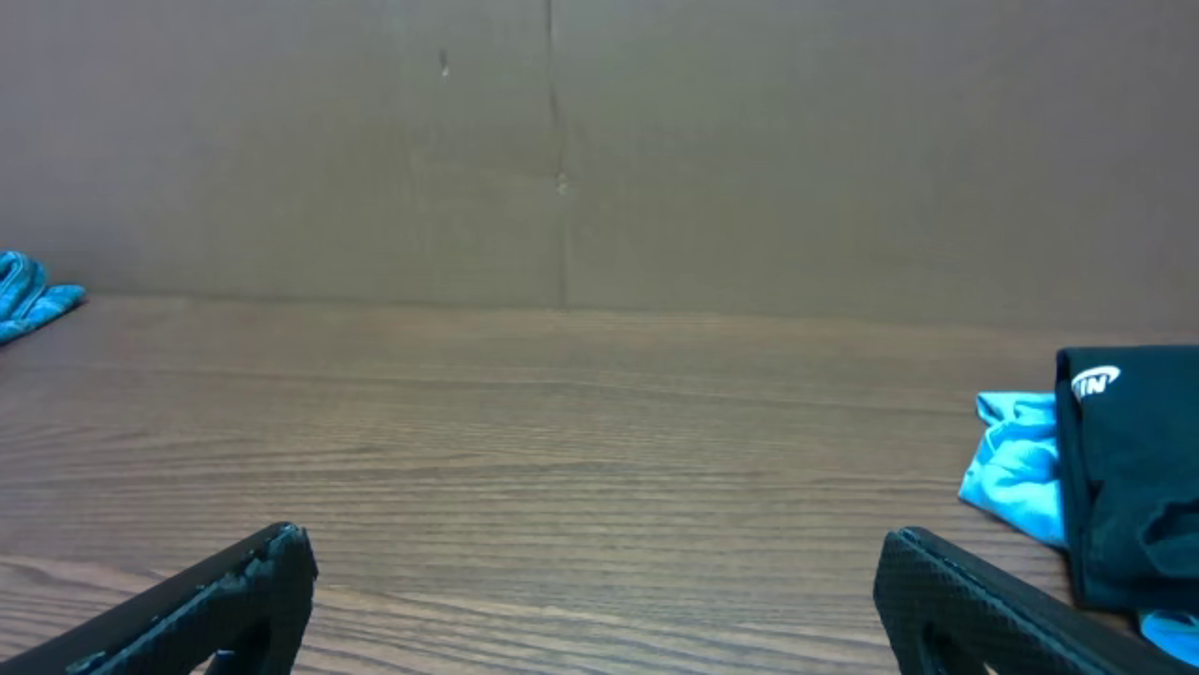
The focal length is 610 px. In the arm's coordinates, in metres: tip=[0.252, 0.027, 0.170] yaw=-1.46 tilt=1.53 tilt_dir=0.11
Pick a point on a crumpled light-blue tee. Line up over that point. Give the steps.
Crumpled light-blue tee: at (1016, 471)
Going straight down, the gripper lands: below the image
Error right in the image ≈ 0.249 m
Error up in the image ≈ 0.217 m
Image right, in the arm's axes = (cos(yaw), sin(yaw)) = (cos(-1.46), sin(-1.46)) = (0.111, -0.994)
Image up, in the arm's axes = (-sin(yaw), cos(yaw)) = (0.994, 0.111)
Move = error right × image right + error up × image up = 0.249 × (0.111, -0.994) + 0.217 × (0.994, 0.111) = (0.243, -0.223) m
Goal = tip + move = (0.252, 0.027) + (0.243, -0.223) = (0.495, -0.196) m
Length of the move = √(0.243² + (-0.223)²) = 0.330 m
Lined up before moving (within 0.02 m)? 0.330 ≥ 0.02, so no
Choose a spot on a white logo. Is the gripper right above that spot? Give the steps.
White logo: at (1093, 381)
Going straight down, the gripper lands: below the image
Error right in the image ≈ 0.289 m
Error up in the image ≈ 0.235 m
Image right, in the arm's axes = (cos(yaw), sin(yaw)) = (cos(-1.46), sin(-1.46)) = (0.111, -0.994)
Image up, in the arm's axes = (-sin(yaw), cos(yaw)) = (0.994, 0.111)
Move = error right × image right + error up × image up = 0.289 × (0.111, -0.994) + 0.235 × (0.994, 0.111) = (0.266, -0.261) m
Goal = tip + move = (0.252, 0.027) + (0.266, -0.261) = (0.518, -0.234) m
Length of the move = √(0.266² + (-0.261)²) = 0.373 m
Lined up (within 0.02 m)? 0.373 ≥ 0.02, so no
